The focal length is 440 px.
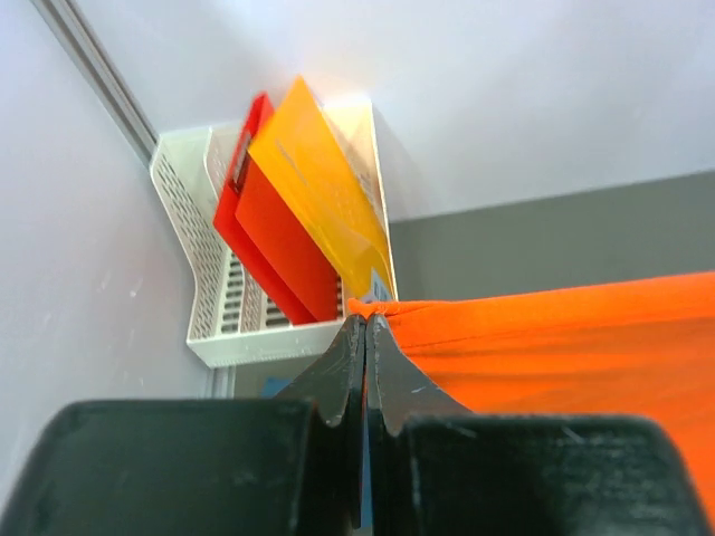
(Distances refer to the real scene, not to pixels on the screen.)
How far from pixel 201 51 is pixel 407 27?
0.271 m

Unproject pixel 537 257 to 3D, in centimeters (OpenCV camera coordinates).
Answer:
(30.7, -2.0, 76.4)

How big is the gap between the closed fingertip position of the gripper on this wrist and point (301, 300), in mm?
466

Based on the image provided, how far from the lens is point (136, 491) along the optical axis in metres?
0.030

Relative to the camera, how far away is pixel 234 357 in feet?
2.306

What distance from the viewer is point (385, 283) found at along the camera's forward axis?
62.2cm

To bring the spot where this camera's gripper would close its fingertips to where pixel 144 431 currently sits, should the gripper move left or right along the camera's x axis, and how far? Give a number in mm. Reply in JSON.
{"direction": "left", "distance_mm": 18}

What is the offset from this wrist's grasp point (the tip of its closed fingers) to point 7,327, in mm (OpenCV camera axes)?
(-320, 34, 237)

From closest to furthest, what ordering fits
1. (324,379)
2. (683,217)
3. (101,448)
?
(101,448) < (324,379) < (683,217)

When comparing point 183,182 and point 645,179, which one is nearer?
point 183,182

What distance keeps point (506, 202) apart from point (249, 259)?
539 mm

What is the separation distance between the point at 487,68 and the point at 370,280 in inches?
13.87

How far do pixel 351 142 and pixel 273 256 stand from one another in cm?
25.3

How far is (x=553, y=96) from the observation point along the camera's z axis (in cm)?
67.0

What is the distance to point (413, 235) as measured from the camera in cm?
83.4

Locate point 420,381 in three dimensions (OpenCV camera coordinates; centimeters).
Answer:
(1.2, 2.3, 8.9)

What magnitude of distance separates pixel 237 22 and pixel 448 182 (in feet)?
1.403

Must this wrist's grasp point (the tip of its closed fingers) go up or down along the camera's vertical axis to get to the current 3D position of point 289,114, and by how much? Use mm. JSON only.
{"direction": "up", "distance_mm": 203}

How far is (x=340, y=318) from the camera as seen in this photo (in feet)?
2.215

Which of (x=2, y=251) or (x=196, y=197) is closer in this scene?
(x=2, y=251)

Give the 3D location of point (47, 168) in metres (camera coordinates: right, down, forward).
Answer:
(-0.338, -0.108, 0.461)

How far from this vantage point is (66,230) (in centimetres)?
47.6

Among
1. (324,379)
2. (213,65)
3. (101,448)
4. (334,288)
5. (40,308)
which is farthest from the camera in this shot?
(334,288)

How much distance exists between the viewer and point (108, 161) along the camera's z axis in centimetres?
57.0

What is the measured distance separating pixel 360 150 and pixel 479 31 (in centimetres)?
23.8

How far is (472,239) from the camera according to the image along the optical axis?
0.808 metres
